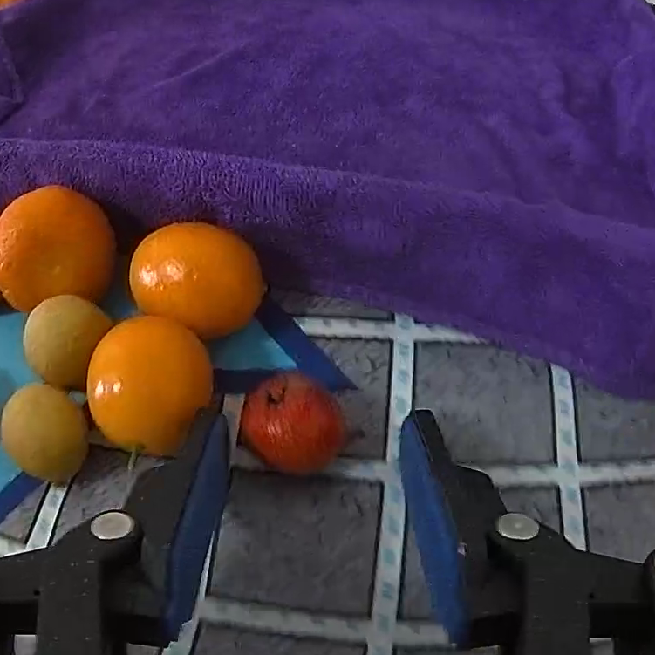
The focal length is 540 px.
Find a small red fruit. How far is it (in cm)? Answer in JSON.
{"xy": [296, 423], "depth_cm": 11.3}
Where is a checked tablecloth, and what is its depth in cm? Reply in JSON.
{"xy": [610, 523], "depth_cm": 10.4}
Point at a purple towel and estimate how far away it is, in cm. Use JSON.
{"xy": [392, 113], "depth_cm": 19.4}
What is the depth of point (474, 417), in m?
0.126
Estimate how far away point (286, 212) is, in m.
0.133
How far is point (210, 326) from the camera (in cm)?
13.2
